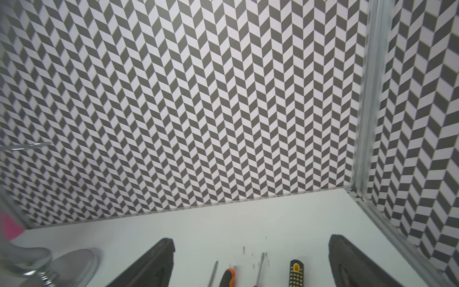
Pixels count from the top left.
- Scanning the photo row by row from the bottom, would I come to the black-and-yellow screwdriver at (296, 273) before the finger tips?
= yes
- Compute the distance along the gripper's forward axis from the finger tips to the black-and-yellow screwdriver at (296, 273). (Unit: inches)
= 3.8
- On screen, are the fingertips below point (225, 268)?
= no
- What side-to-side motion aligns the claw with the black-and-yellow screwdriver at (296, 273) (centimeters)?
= 9.0 right
